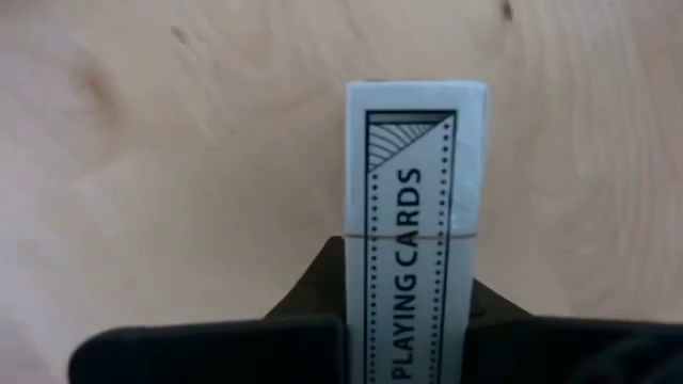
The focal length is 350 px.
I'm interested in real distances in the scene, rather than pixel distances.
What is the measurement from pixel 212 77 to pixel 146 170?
42mm

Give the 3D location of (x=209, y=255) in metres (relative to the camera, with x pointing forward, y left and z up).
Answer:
(0.132, 0.051, -0.024)

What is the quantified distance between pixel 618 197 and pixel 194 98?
0.522 feet

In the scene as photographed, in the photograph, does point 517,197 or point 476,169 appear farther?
point 517,197

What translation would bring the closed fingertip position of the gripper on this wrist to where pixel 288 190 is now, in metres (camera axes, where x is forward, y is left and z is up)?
(0.018, 0.031, 0.020)

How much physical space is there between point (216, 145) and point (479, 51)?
9.8cm

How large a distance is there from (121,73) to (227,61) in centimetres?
3.7

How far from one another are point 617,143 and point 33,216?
0.217m

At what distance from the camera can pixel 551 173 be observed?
12.6 cm

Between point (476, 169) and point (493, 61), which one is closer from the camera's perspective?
point (476, 169)

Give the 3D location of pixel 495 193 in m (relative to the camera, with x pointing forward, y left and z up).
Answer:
(0.128, -0.056, 0.000)

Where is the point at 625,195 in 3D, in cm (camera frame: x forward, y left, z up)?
(12.8, -10.6, -0.1)

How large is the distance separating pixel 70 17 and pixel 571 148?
7.07 inches

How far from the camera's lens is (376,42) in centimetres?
11.7

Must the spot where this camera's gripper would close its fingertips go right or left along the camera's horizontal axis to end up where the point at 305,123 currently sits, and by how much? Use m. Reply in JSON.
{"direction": "left", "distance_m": 0.024}

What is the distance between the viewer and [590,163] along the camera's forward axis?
0.126 m

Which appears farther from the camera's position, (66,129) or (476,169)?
(66,129)

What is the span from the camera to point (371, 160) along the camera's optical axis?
0.202ft

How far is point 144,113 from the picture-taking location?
0.398ft

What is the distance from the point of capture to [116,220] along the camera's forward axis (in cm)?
12.9

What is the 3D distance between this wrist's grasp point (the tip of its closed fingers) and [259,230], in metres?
0.047

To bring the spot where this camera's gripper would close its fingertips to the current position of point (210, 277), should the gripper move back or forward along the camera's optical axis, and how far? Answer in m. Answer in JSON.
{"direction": "forward", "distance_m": 0.025}

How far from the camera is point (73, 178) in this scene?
0.126 meters

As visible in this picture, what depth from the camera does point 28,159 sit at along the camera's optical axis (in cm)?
12.4

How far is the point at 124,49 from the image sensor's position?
117 millimetres
